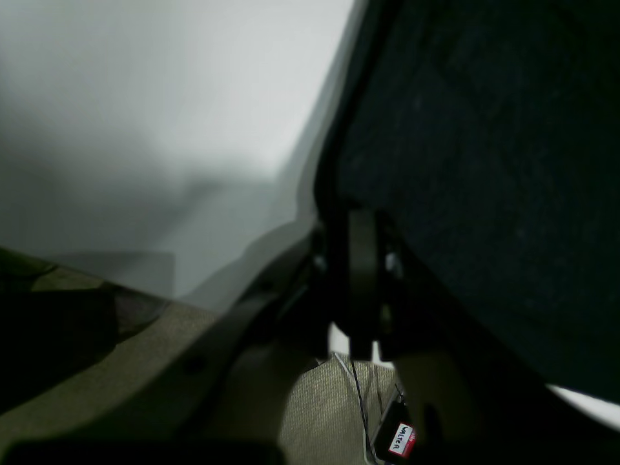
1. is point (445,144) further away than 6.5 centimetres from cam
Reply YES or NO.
YES
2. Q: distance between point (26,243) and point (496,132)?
19.2 centimetres
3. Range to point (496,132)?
13.9 centimetres
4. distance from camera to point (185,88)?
13.6 centimetres
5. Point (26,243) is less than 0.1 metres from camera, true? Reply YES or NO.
NO
